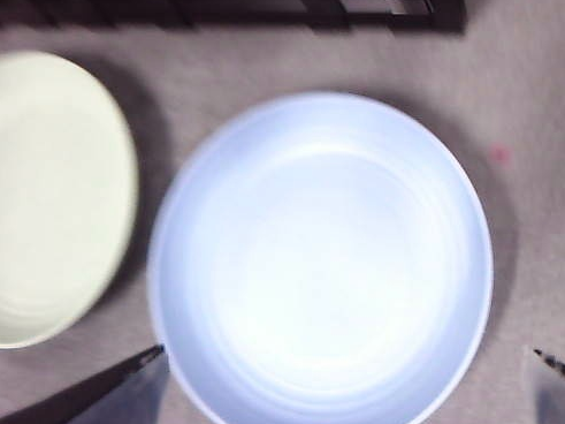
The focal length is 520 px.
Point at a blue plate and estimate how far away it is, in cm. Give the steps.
Position in the image: (320, 274)
Edge pixels: (147, 275), (493, 275)
Apparent span = 493 - 147 = 346 px
Real span: about 20.1 cm
Depth = focal length * real span / apparent span = 520 * 20.1 / 346 = 30.2 cm
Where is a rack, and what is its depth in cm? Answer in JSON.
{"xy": [267, 7], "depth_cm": 31.1}
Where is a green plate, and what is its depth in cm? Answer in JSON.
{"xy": [43, 198], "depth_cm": 37.0}
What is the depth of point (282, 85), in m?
0.324
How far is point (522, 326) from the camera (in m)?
0.275
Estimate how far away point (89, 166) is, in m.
0.361
